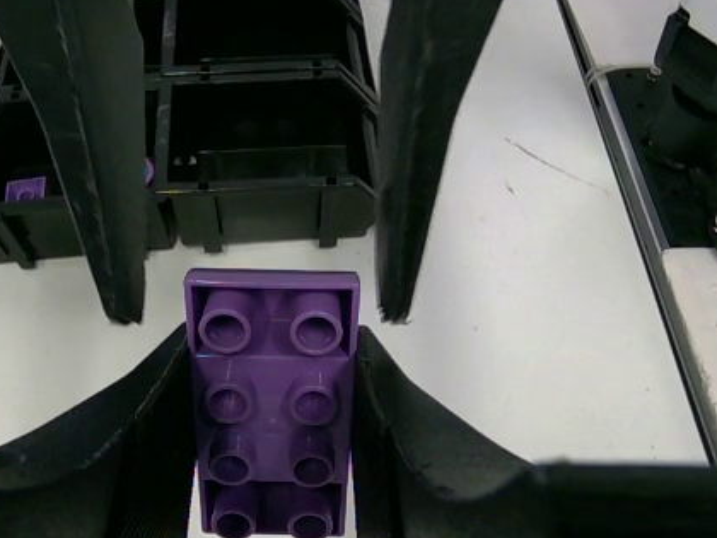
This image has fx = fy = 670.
Q: The purple brick at 273,410 is it farther from camera than the tray at 273,210?
A: No.
Q: If you stretched a string from the table at 528,274 straight to the tray at 273,210, how long would it be? Tell me briefly.
A: Best guess: 20.1 centimetres.
Q: What depth would a depth sensor at the camera report for the table at 528,274? Tell me briefly.
A: About 52.6 centimetres from the camera.
Q: depth of the surface at 320,154
Answer in a sentence.
A: The surface at 320,154 sits about 58.0 centimetres away.
Q: Which one is deeper in the image, the surface at 584,156 or the surface at 306,482? Answer in a sentence.
A: The surface at 584,156, it's more distant.
Q: Can you tell me which is farther away, the surface at 210,298 or the surface at 209,229? Answer in a sentence.
A: I'd go with the surface at 209,229.
Q: Looking at this photo, what's the depth of the surface at 444,137? Tell me briefly.
A: Maybe 11.0 centimetres.
